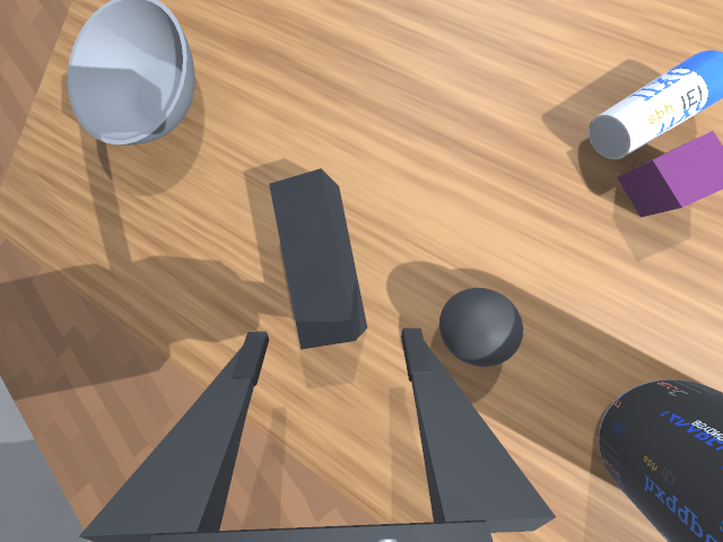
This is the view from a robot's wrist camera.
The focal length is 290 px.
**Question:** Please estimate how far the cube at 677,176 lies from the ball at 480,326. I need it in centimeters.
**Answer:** The Euclidean distance from the cube at 677,176 to the ball at 480,326 measures 11.6 centimeters.

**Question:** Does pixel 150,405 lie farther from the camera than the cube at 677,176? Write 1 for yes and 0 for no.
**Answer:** 1

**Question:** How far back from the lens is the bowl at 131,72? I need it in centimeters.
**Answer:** Along the camera's viewing axis, the bowl at 131,72 is 22.6 centimeters out.

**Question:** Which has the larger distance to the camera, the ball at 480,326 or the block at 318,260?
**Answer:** In this photo, of the ball at 480,326 and the block at 318,260, the more distant one is the block.

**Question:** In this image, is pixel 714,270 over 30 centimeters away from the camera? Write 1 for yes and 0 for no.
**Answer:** 0

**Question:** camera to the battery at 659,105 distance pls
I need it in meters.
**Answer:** Relative to the camera, the battery at 659,105 sits at a depth of 0.137 meters.

